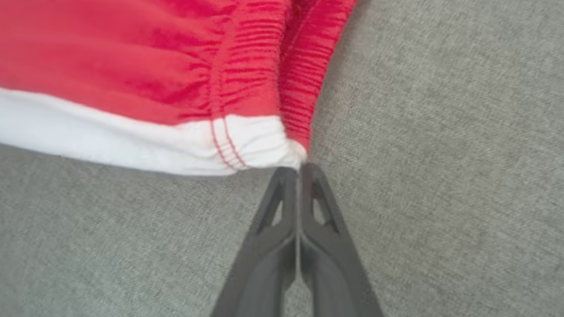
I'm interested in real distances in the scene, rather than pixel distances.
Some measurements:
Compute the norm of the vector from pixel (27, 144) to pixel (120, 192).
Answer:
4.0 centimetres
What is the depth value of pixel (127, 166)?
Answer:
14.1 centimetres
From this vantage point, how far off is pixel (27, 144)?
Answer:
14.9 centimetres
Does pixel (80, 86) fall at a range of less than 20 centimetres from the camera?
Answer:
yes
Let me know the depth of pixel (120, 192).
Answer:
14.5 centimetres
